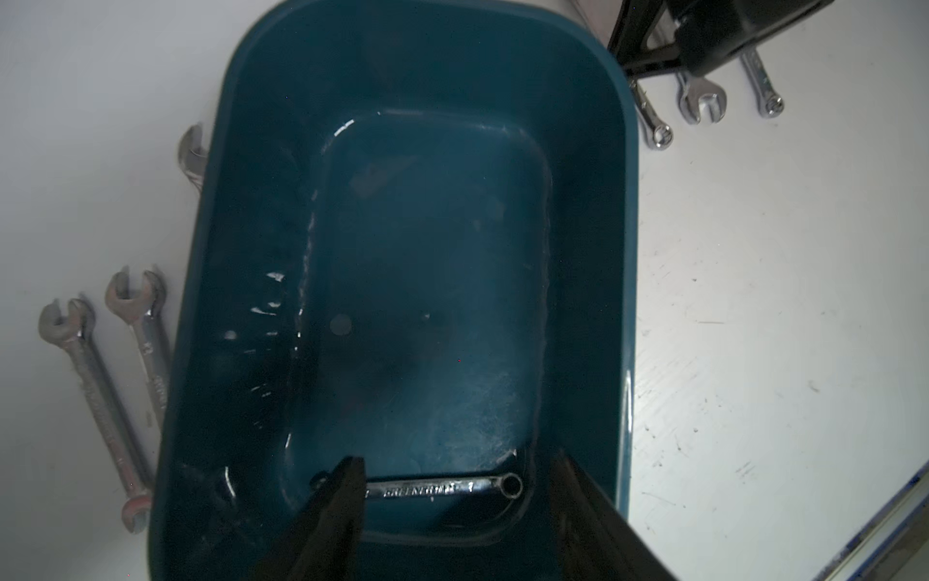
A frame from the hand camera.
<question>What's the approach-axis offset to the small chromed wrench at x=137, y=309 from the fingertips (centimetres)? Digits only.</question>
<answer>9.1</answer>
<question>In this wrist-cam shot, is the small chromed wrench at x=137, y=309 on the left or the right side of the fingers?</question>
<answer>left</answer>
